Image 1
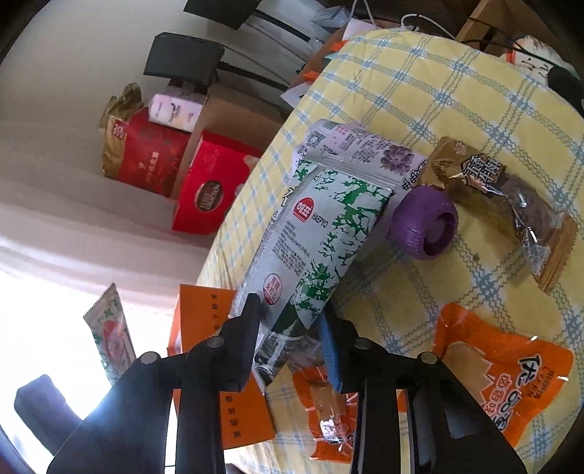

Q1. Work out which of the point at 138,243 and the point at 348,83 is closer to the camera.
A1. point at 348,83

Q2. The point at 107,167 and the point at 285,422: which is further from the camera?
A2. point at 107,167

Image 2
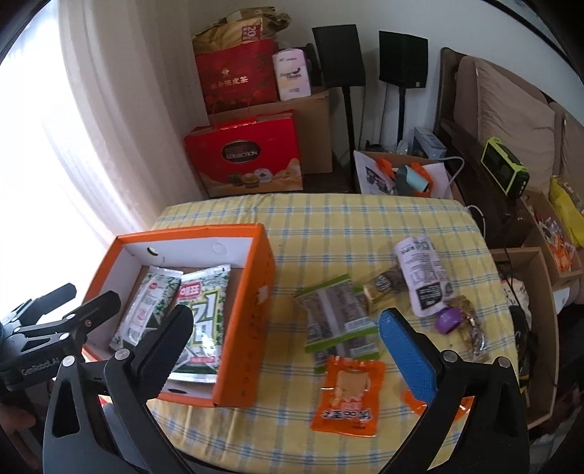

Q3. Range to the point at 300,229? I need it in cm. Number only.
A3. 32.2

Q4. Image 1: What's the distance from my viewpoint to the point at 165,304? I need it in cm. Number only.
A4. 45.1

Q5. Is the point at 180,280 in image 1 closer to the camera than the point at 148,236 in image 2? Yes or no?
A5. no

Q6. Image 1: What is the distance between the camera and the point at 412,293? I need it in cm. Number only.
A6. 10.9

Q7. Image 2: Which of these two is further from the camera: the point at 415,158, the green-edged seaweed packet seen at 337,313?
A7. point at 415,158

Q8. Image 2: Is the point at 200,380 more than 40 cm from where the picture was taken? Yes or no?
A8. no

